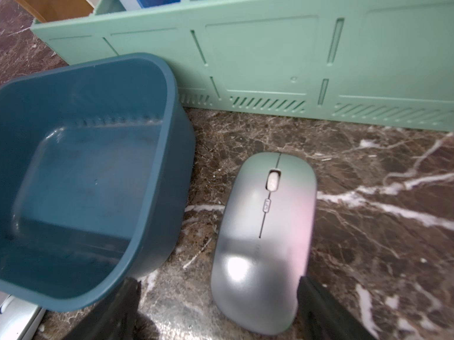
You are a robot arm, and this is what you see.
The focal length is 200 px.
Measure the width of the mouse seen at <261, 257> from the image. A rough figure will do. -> ~0.06 metres.
